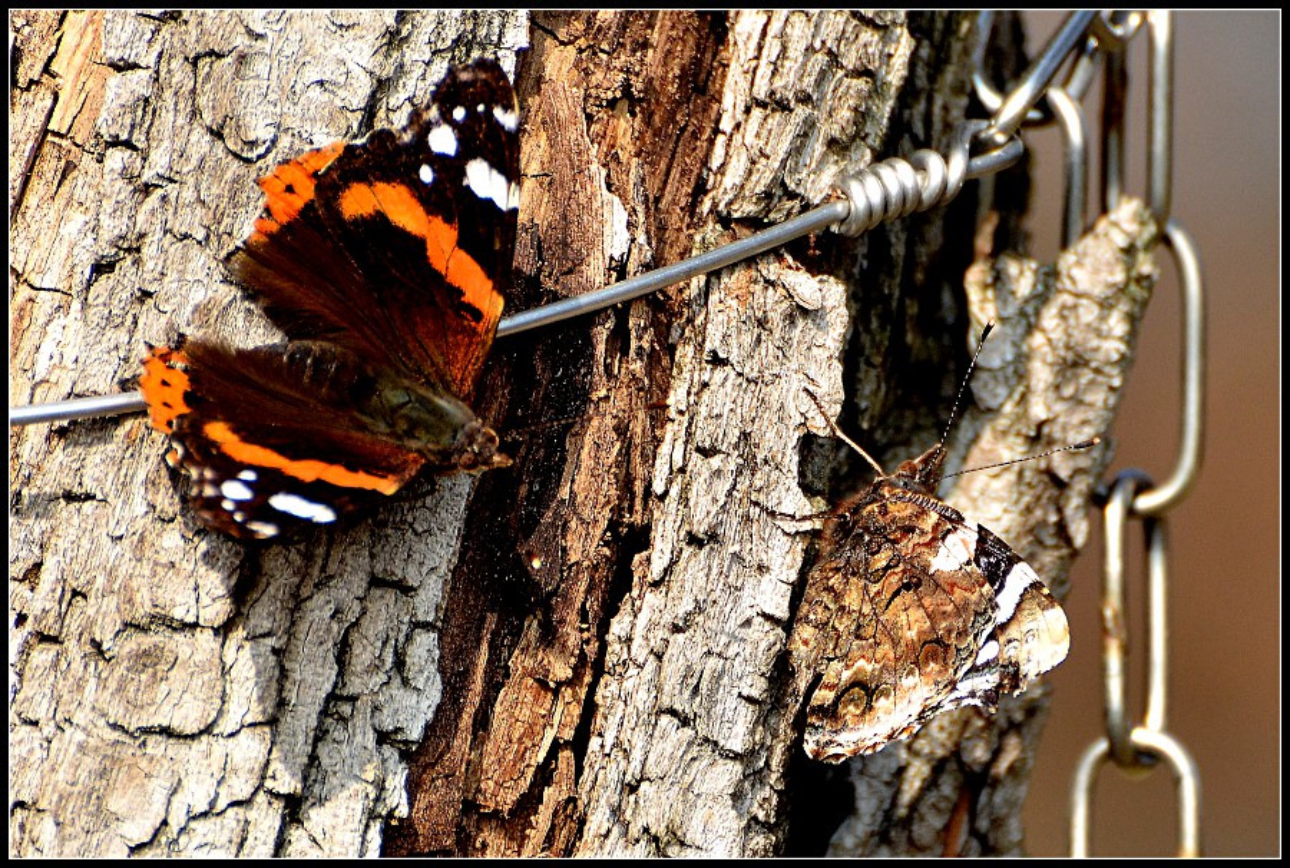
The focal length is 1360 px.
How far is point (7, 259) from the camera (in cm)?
15.2
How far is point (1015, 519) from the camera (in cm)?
18.8
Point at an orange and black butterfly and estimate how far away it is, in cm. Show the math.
Pixel: (354, 322)
Edges: (225, 529), (505, 78)
Size in the image = √((505 - 225)² + (529 - 78)²) = 531 px
True size ≈ 6.0 cm
Distance = focal length × true size / size in the image = 1360 × 6.0 / 531 = 15.4 cm
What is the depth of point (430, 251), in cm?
15.8
